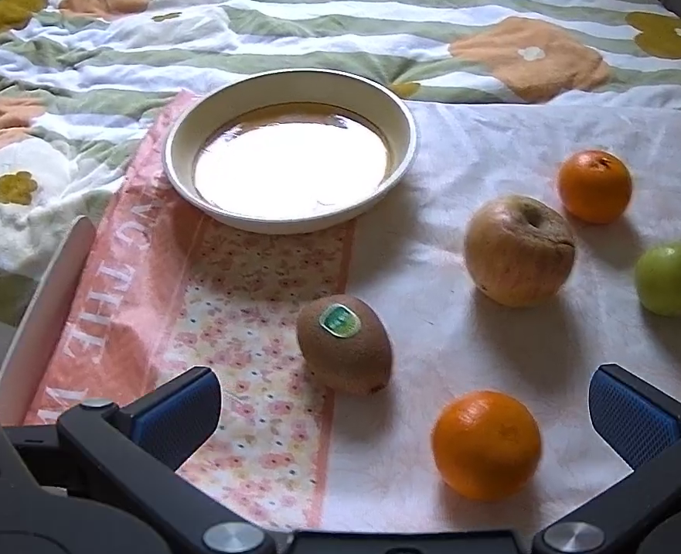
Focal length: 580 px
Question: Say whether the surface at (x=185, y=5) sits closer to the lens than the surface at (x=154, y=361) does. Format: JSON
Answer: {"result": false}

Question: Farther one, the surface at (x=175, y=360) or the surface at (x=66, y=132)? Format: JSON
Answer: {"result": "surface at (x=66, y=132)"}

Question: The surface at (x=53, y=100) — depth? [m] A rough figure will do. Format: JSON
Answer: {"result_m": 0.92}

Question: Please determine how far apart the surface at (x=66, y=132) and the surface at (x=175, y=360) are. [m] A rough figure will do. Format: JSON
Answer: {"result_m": 0.67}

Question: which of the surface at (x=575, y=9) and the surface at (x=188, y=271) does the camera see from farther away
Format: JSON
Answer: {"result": "surface at (x=575, y=9)"}

